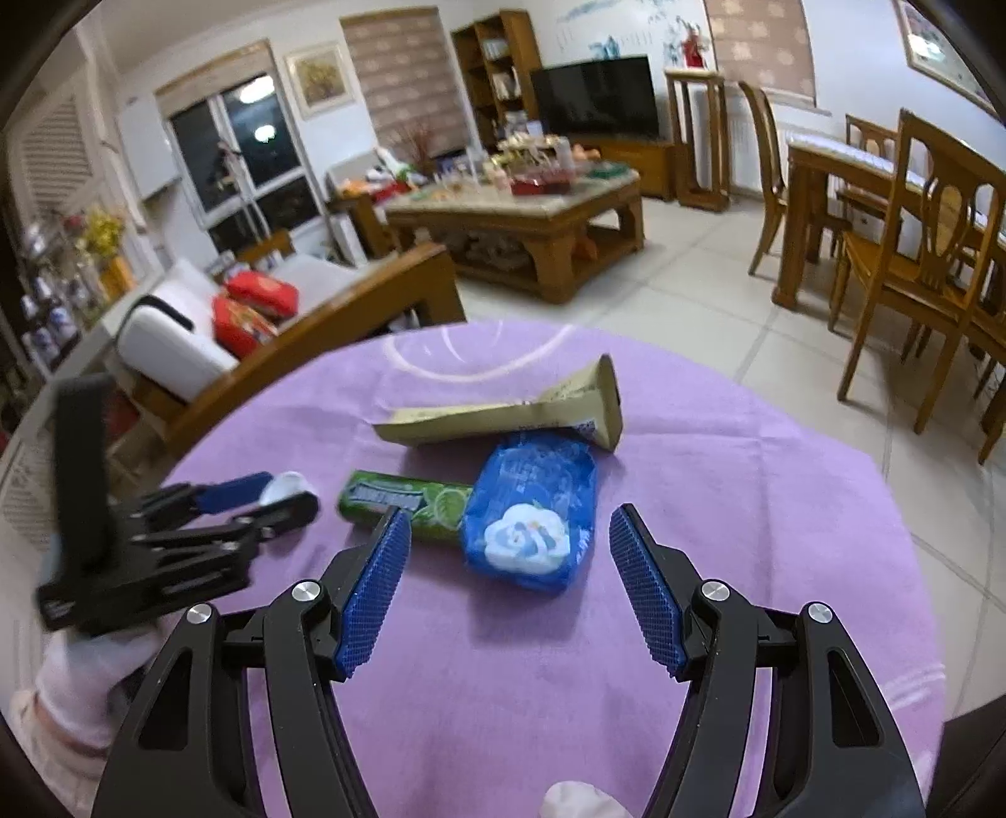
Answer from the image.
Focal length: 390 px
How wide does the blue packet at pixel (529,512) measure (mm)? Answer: 54 mm
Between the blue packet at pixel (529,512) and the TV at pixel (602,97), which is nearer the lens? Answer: the blue packet
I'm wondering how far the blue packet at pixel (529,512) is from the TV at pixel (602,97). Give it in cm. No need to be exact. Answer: 339 cm
